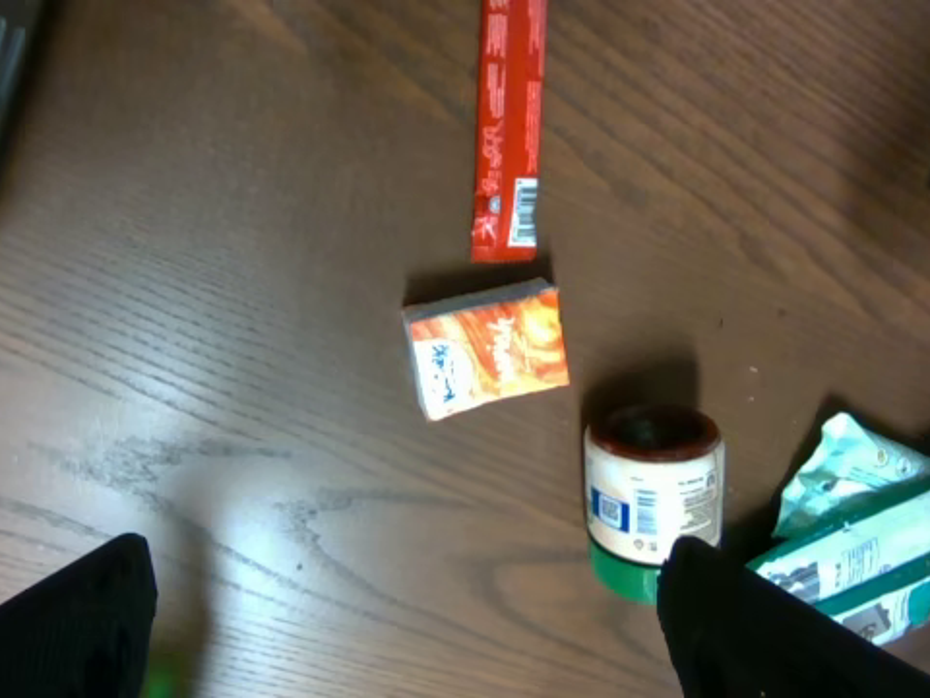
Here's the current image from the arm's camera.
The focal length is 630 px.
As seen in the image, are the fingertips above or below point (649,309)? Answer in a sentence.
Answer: The fingertips appear below point (649,309) in the image.
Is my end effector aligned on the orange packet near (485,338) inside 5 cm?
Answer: no
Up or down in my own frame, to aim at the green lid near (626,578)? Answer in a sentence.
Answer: In my own camera frame, to point at the green lid near (626,578) I have to go down.
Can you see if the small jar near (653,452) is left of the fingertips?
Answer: no
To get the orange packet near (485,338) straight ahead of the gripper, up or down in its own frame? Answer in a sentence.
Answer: For pointing at the orange packet near (485,338), the required vertical shift in gripper coordinates is down.
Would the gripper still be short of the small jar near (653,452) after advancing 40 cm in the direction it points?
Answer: no
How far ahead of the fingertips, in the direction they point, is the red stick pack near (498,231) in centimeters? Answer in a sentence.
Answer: In the pointing direction, the distance still to close between the jaws and the red stick pack near (498,231) is 22.7 cm.
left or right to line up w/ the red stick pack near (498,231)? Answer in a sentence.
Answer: The lateral correction needed for the red stick pack near (498,231) is to the right.
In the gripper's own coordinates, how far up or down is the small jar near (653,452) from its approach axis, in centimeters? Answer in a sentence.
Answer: The up/down move of the end effector in its own frame that lines it up with the small jar near (653,452) is 10.3 cm down.
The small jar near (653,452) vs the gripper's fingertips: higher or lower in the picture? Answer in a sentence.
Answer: In the picture, the small jar near (653,452) appears higher than the gripper's fingertips.
